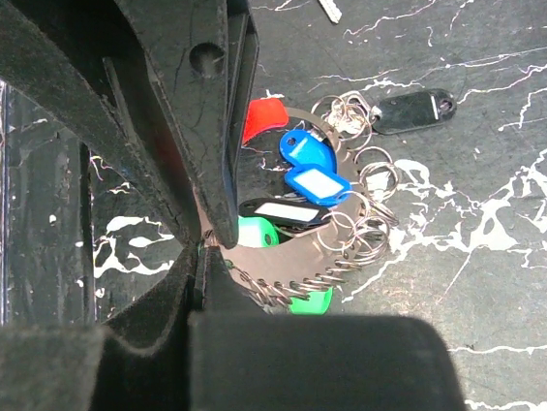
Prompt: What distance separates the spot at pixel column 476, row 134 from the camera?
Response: about 253 millimeters

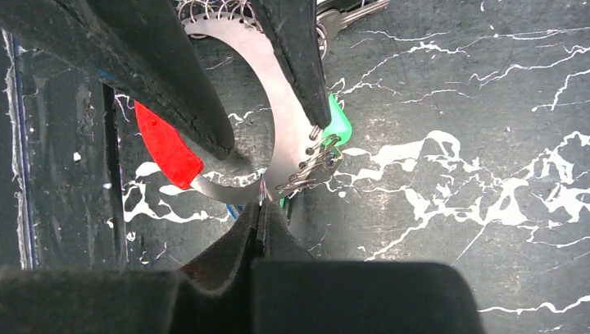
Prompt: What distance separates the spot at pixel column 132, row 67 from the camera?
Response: about 78 millimeters

